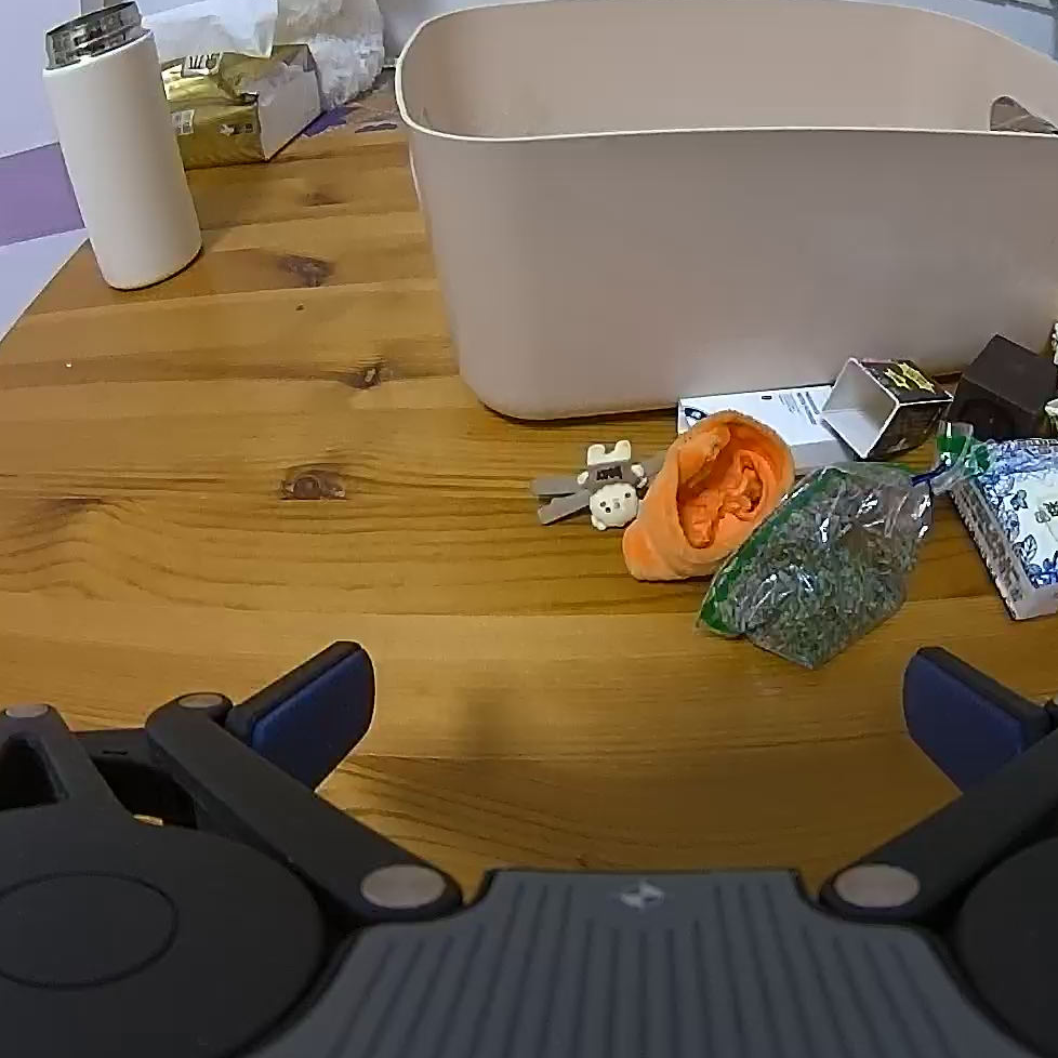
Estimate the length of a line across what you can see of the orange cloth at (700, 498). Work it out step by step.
Actual size ≈ 6.1 cm
Edge pixels: (631, 572), (769, 427)
Size in pixels = √((769 − 631)² + (572 − 427)²) = 200 px
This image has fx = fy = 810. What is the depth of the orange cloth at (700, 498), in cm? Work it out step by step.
Distance from the camera = focal length × actual size ÷ size in pixels = 810 × 6.1 ÷ 200 = 24.7 cm
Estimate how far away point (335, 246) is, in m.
0.403
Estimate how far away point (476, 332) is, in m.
0.265
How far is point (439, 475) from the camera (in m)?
0.281
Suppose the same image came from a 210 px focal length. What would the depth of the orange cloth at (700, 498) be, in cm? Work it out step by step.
Distance from the camera = focal length × actual size ÷ size in pixels = 210 × 6.1 ÷ 200 = 6.4 cm
